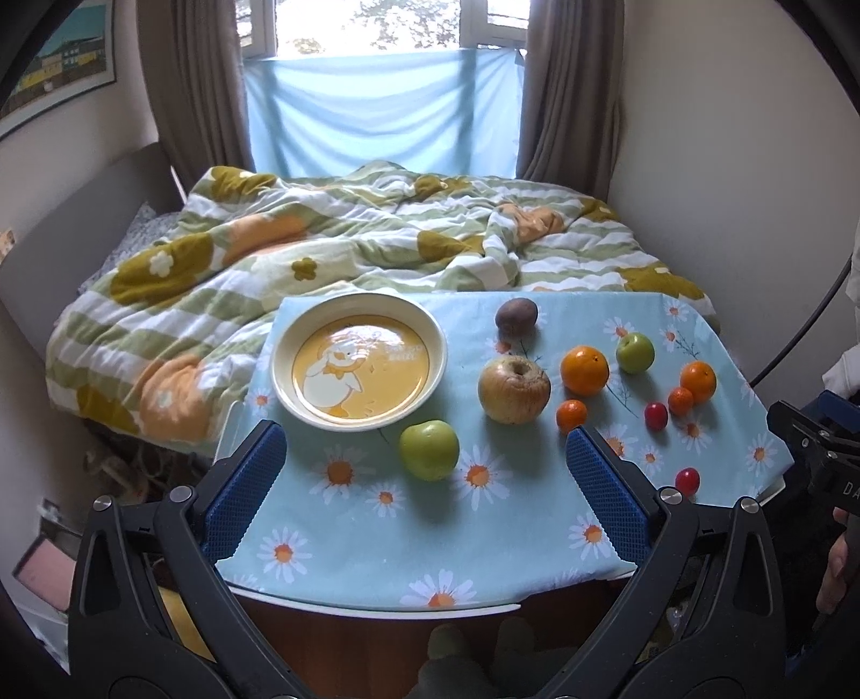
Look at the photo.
Which of the wrinkled apple at x=515, y=390 or the cream plate is the shorter distance from the camera?
=> the wrinkled apple
Quick check: how far is the kiwi at x=516, y=316 from the wrinkled apple at x=515, y=390? Roughly is fine. Say it as you would aloud.
=> one hundred thirty-seven millimetres
How wide is the green apple at x=429, y=449 from the gripper's point of view? Roughly is fine. Say it as you would aloud.
=> fifty-two millimetres
What is the depth value of the green apple at x=429, y=449? Roughly is fine. Say it as you would aloud.
=> two hundred sixty-nine millimetres
